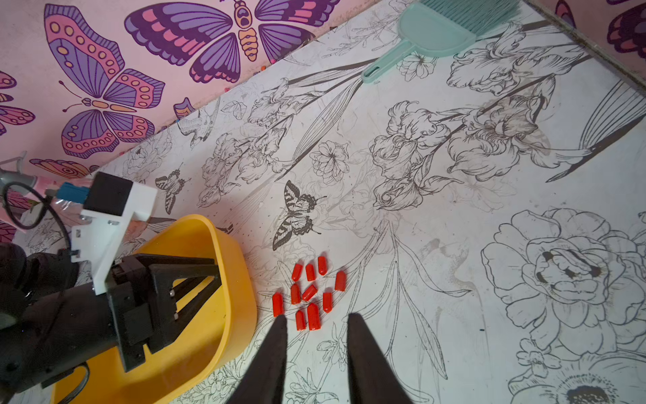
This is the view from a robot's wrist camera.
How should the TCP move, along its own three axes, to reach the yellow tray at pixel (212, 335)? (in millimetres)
left: 130 mm / down: 177 mm / forward: 115 mm

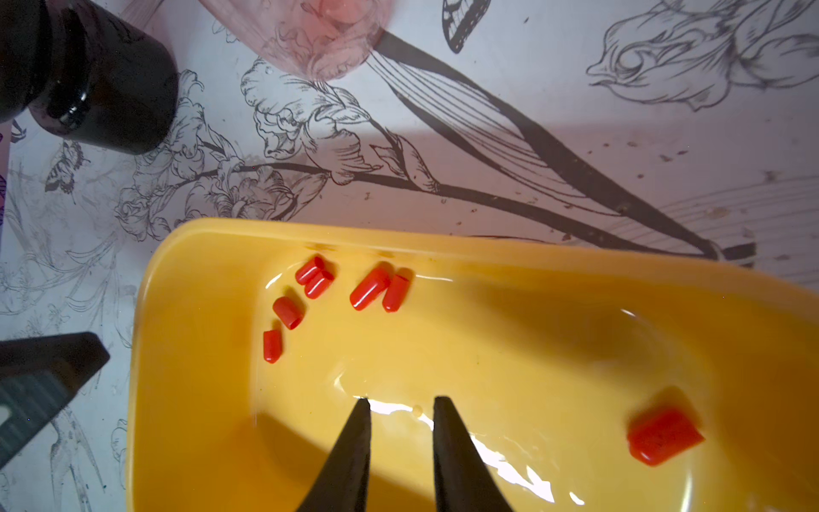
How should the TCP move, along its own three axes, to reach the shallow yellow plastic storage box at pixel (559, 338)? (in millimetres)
right: 67 mm / up: 1 mm / forward: 33 mm

